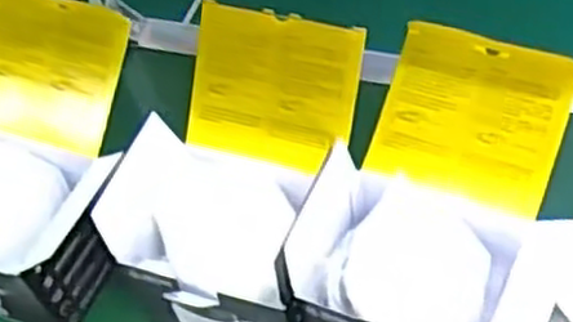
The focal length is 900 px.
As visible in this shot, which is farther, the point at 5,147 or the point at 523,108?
the point at 5,147

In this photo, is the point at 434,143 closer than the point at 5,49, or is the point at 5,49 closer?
the point at 434,143

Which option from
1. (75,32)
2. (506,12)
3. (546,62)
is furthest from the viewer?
(506,12)

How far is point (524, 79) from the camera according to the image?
694mm

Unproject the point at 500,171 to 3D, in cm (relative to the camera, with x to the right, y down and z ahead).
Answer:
(16.6, 0.8, 69.7)

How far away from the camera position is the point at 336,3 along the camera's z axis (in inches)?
43.06

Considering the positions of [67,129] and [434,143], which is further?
[67,129]

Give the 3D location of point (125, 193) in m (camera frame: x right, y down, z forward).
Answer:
(-0.128, 0.026, 0.725)

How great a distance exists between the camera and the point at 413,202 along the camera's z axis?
708 mm

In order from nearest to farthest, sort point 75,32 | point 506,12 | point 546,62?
point 546,62 → point 75,32 → point 506,12

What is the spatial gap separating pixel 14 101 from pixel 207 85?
0.179m

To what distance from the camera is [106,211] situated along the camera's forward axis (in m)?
0.714

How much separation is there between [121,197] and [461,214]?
0.269 m

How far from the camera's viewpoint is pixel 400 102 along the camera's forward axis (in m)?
0.729

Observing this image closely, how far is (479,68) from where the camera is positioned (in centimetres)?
70.8

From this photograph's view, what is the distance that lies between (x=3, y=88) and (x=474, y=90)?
0.408 m

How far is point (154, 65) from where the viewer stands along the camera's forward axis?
110.0 centimetres

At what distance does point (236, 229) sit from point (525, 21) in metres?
0.486

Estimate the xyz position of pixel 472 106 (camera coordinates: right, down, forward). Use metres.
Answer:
(0.147, -0.043, 0.709)

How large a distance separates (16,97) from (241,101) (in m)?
0.205

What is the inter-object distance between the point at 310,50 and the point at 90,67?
0.190 meters

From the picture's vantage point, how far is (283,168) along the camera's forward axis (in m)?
0.770

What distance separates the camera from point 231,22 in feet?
2.392
